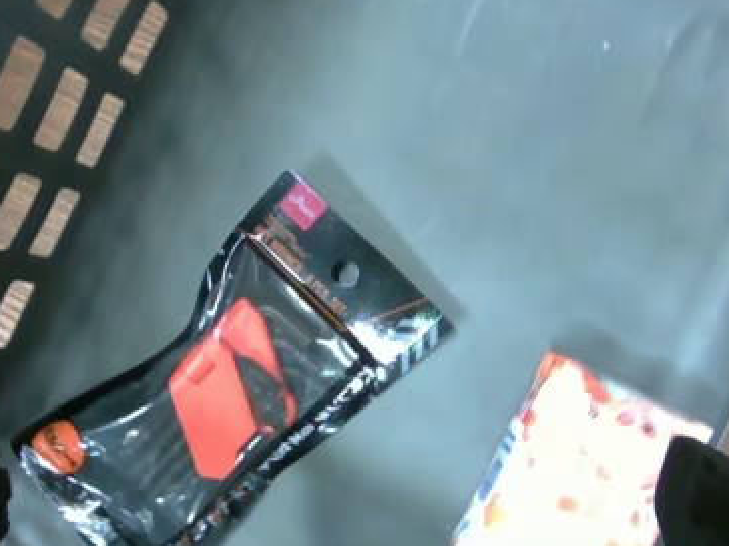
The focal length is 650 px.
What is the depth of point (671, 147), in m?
0.231
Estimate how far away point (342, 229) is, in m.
0.234
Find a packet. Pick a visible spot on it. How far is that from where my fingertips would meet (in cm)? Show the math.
Where the fingertips would meet: pixel (326, 472), depth ≈ 9.5 cm
Packet: pixel (155, 458), depth ≈ 22.7 cm
Forward = object depth − fingertip depth = 22.7 − 9.5 = 13.2 cm
Right of the fingertips ≈ -6.1 cm
Down from the fingertips ≈ 4.2 cm
Straight-line distance = √(forward² + right² + down²) = √(13.2² + (-6.1)² + 4.2²) = 15.1 cm
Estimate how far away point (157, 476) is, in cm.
22.8
